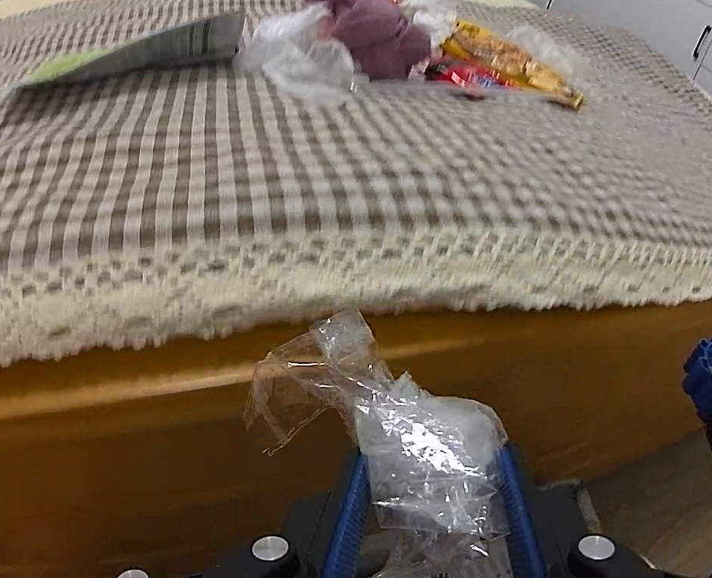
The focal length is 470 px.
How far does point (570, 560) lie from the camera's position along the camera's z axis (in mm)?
64

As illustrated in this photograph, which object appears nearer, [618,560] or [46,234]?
[618,560]

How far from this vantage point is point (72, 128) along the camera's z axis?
0.219 m

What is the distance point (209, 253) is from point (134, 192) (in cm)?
5.2

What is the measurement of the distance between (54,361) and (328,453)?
0.440 feet

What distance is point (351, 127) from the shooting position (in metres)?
0.247

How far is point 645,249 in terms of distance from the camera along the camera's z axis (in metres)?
0.225

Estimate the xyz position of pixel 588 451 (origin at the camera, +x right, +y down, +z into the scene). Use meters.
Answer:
(0.211, 0.147, 0.375)

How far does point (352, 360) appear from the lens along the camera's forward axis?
0.125m

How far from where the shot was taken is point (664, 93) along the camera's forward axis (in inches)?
24.31

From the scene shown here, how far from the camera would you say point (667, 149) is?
14.74 inches

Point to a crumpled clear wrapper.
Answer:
(414,449)

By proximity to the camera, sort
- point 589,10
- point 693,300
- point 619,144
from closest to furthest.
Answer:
point 693,300, point 619,144, point 589,10

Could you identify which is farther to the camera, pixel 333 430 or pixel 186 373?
pixel 333 430

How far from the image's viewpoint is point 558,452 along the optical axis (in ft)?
1.098

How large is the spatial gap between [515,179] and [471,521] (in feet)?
0.609

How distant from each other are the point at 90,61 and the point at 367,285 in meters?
0.233

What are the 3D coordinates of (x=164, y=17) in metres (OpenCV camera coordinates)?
(-0.229, -0.313, 0.445)
